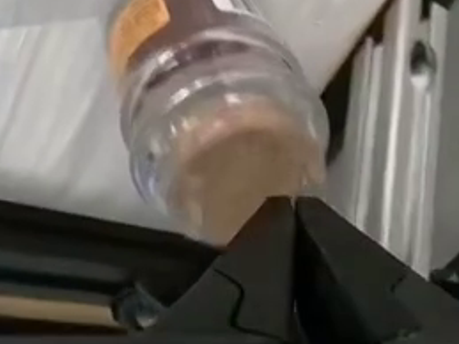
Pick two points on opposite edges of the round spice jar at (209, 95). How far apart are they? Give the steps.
Real size: about 3.9 cm
Edges: (126, 143), (288, 51)
Size in the image = sqrt((288 - 126)^2 + (143 - 51)^2) = 186 px
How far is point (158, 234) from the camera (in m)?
0.20
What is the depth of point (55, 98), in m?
0.16
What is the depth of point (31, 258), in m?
0.18
